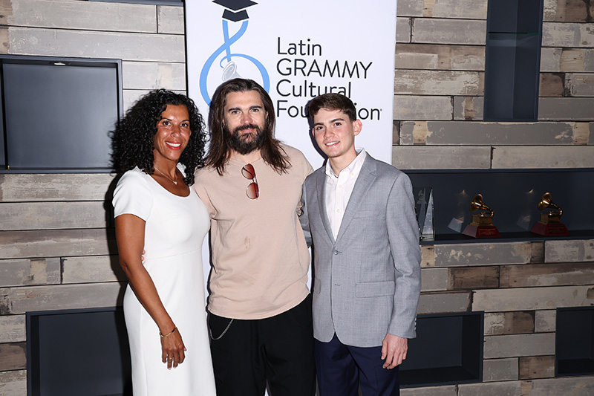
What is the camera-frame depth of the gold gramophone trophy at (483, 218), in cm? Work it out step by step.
Edges: (479, 193), (479, 238)
Actual size parallel to the image plane: about 27.3 cm
Apparent size = 238 - 193 = 45 px
Focal length: about 460 px
Depth = focal length * actual size / apparent size = 460 * 27.3 / 45 = 279.1 cm
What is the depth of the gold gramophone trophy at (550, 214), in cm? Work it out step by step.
Edges: (548, 192), (548, 236)
Actual size parallel to the image plane: about 27.7 cm
Apparent size = 236 - 192 = 44 px
Depth = focal length * actual size / apparent size = 460 * 27.7 / 44 = 289.6 cm
